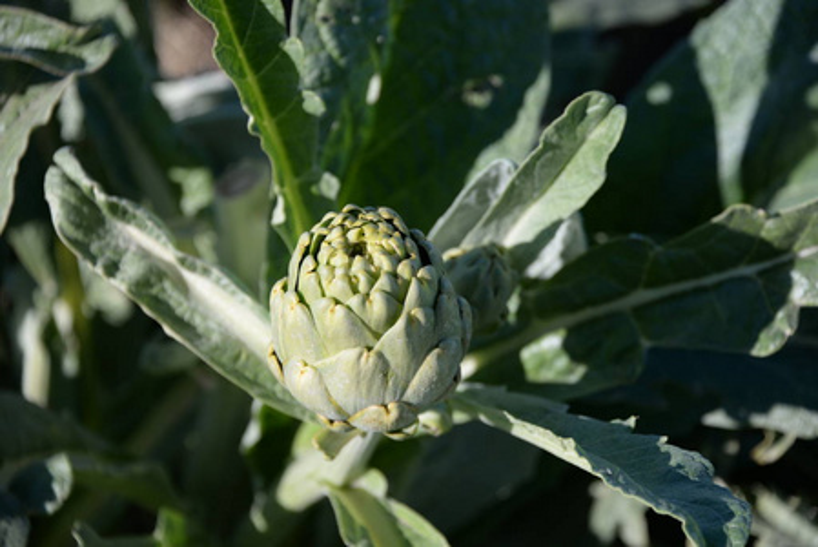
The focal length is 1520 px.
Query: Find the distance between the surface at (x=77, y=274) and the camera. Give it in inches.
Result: roughly 32.6 in
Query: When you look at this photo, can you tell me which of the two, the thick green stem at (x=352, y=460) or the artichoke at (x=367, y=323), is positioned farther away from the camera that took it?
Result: the thick green stem
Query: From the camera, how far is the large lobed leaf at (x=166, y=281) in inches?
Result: roughly 24.1 in
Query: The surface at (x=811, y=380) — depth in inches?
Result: roughly 28.4 in
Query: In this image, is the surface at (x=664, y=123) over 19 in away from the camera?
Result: yes
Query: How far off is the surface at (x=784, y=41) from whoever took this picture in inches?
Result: roughly 30.5 in
